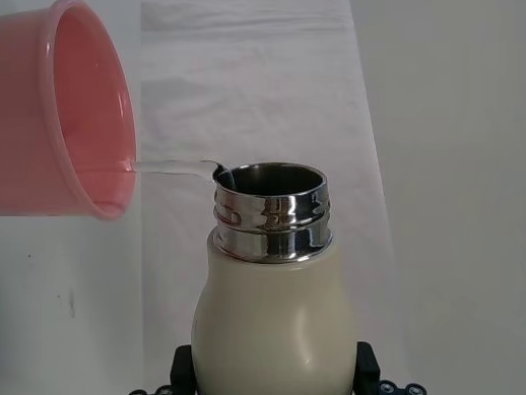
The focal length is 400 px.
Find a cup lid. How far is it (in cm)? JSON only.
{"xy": [33, 114], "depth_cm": 9.5}
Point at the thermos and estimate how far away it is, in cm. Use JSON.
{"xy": [274, 343], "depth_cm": 14.1}
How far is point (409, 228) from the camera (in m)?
0.792
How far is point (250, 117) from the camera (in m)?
0.562
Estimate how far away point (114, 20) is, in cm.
41.5
